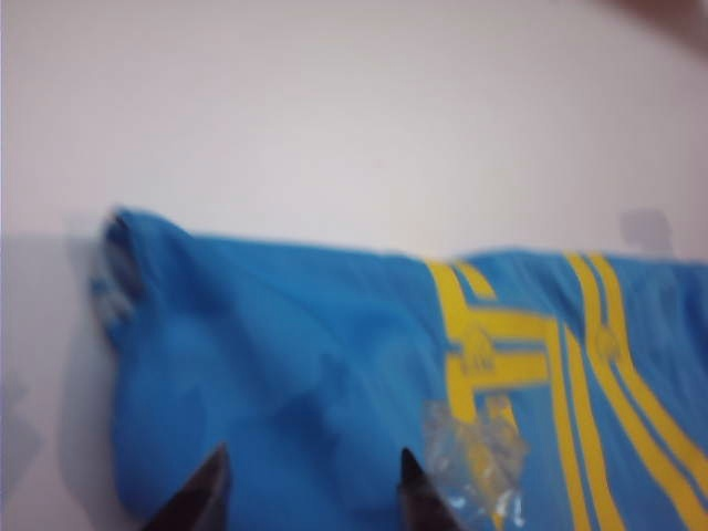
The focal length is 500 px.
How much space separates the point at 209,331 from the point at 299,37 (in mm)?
156

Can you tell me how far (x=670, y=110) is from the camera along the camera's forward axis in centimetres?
50.8

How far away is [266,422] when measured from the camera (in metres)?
0.162

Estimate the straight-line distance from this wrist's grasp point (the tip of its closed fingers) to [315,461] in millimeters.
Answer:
75

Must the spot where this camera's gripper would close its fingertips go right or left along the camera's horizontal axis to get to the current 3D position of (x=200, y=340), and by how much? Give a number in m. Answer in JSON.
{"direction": "left", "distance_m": 0.043}

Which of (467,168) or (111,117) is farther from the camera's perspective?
(467,168)

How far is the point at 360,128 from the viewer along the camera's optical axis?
0.253m

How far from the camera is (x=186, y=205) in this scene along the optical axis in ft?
0.626

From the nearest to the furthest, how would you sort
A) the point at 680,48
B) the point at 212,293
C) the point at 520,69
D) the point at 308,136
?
the point at 212,293, the point at 308,136, the point at 520,69, the point at 680,48

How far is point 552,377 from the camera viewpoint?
26.0 centimetres

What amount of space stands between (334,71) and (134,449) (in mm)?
192

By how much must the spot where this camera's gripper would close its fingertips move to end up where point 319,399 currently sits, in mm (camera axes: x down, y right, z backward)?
(6, -5, -72)

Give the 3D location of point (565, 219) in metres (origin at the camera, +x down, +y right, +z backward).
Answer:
(-0.032, 0.138, -0.345)

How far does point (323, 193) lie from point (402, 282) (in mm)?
57

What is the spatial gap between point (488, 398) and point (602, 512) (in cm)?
8.6

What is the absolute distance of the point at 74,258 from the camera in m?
0.166

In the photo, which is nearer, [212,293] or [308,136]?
[212,293]

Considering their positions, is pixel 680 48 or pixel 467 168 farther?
pixel 680 48

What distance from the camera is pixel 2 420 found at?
0.145 metres

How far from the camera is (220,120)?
0.208m

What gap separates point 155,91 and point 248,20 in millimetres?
62

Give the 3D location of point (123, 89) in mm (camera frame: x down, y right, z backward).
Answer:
(-66, -89, -188)

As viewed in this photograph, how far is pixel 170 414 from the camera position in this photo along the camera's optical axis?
0.149 m

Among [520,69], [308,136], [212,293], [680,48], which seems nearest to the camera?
[212,293]

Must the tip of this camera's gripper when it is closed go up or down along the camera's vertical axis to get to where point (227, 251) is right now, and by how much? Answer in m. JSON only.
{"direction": "up", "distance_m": 0.043}

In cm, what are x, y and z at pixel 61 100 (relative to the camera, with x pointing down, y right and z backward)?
(-5.8, -10.4, -17.4)

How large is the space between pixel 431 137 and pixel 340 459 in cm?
18.6
